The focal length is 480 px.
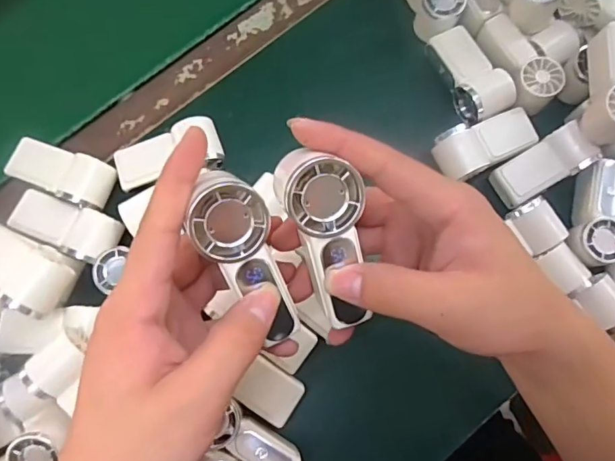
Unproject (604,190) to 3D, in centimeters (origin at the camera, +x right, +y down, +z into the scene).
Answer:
(26.1, -3.4, 42.2)

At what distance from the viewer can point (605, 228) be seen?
40.0 cm

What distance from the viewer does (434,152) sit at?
1.427 ft

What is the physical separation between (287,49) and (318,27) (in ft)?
0.126

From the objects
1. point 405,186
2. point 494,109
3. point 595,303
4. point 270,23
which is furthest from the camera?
point 270,23

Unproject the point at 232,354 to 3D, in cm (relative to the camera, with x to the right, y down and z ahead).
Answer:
(-3.5, 5.8, 22.5)

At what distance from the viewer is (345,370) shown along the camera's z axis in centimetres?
43.8

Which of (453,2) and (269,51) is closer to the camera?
(453,2)

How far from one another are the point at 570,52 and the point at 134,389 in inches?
17.72

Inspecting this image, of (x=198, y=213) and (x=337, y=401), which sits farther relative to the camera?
(x=337, y=401)

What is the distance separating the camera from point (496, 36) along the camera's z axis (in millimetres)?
440

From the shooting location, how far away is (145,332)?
21.9 centimetres

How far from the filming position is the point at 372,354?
0.438 meters

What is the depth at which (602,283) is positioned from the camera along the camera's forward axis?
1.313ft

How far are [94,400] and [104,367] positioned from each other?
0.015 m

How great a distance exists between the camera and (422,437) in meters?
0.413

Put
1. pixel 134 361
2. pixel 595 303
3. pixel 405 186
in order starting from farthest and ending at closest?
pixel 595 303, pixel 405 186, pixel 134 361

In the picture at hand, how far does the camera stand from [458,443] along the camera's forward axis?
1.320 ft

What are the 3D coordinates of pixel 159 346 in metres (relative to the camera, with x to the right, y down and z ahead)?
(-0.068, 0.054, 0.222)

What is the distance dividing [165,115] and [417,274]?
326mm

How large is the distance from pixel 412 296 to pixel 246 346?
0.083 meters

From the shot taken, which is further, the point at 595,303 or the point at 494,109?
the point at 494,109

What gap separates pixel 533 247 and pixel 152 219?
325 mm
